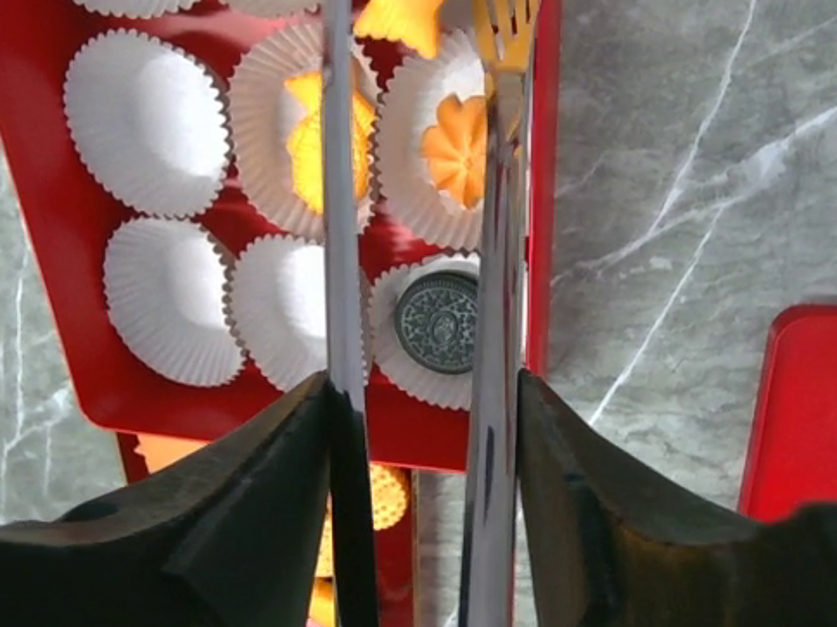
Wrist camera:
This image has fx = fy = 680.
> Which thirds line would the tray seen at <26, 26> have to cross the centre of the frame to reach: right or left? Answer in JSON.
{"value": "right"}
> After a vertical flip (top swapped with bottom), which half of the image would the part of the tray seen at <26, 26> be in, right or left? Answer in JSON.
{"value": "left"}
